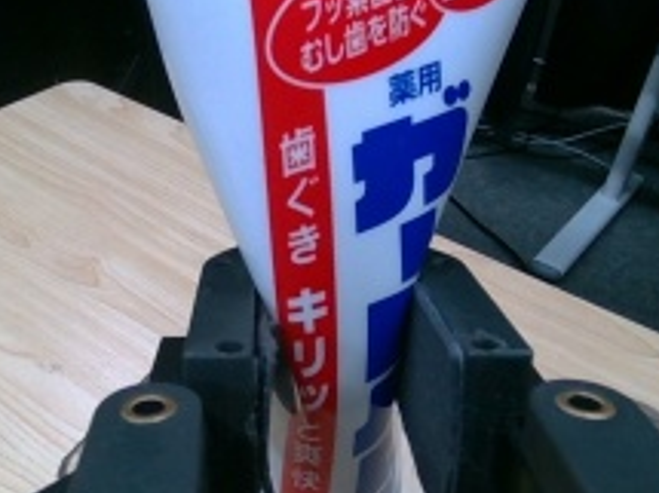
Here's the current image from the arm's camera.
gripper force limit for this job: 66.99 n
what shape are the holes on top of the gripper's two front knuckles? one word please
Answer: round
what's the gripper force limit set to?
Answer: 66.99 n
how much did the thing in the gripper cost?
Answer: i can't tell its price from the photo.
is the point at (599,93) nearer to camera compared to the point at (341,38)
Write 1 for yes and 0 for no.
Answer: 0
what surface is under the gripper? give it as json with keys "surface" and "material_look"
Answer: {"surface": "table", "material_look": "light wood"}
